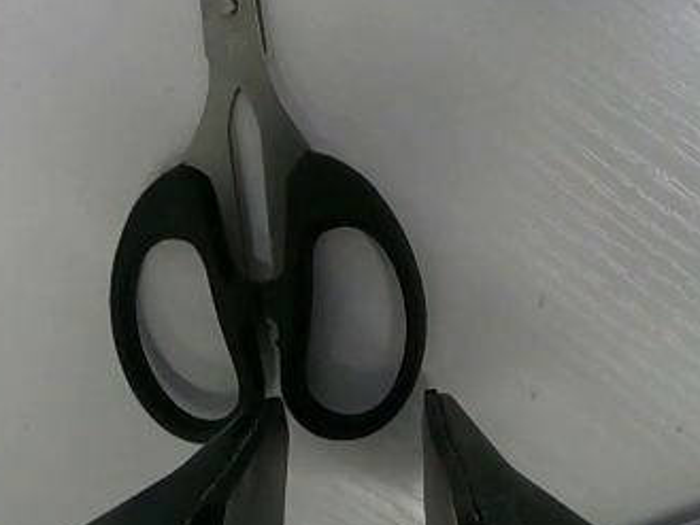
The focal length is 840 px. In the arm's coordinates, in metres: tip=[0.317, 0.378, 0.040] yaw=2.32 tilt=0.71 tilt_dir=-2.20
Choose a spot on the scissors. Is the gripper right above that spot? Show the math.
Scissors: at (320, 194)
Where the gripper would land: (362, 401)
Offset right in the picture: about -0.006 m
Offset up in the picture: about 0.038 m
Picture right, in the arm's axes = (cos(yaw), sin(yaw)) = (cos(2.32), sin(2.32)) = (-0.681, 0.732)
Picture up, in the arm's axes = (-sin(yaw), cos(yaw)) = (-0.732, -0.681)
Move = offset right * picture right + offset up * picture up = -0.006 * (-0.681, 0.732) + 0.038 * (-0.732, -0.681) = (-0.024, -0.030) m
Target = tip + move = (0.317, 0.378) + (-0.024, -0.030) = (0.293, 0.348) m
Length of the move = sqrt((-0.024)^2 + (-0.030)^2) = 0.038 m
Lined up (within 0.02 m)? 0.038 >= 0.02, so no
